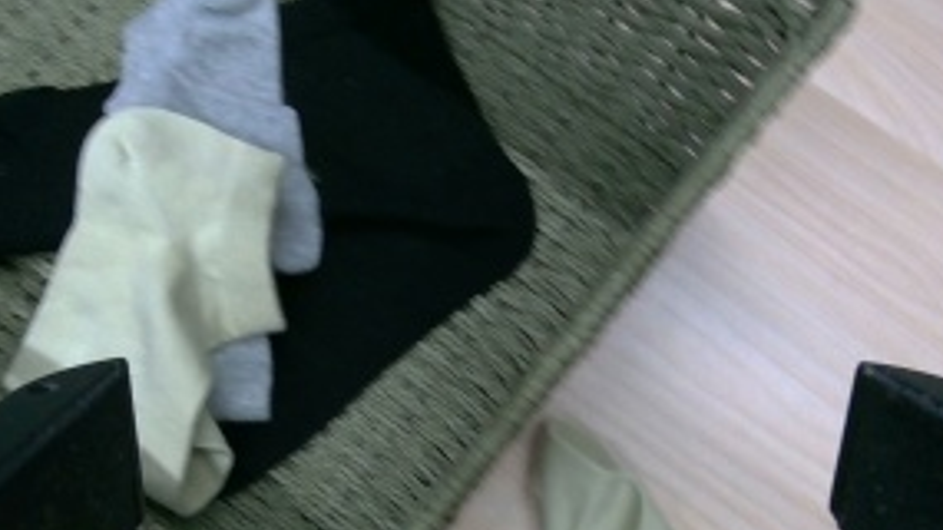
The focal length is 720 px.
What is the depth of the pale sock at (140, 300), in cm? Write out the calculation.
Actual size ≈ 6.9 cm
Edge pixels: (55, 271), (240, 335)
Size in pixels = sqrt((240 - 55)^2 + (335 - 271)^2) = 196 px
Depth = focal length * actual size / size in pixels = 720 * 6.9 / 196 = 25.3 cm
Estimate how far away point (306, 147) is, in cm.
29.7
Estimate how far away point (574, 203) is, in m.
0.29
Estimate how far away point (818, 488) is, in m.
0.28
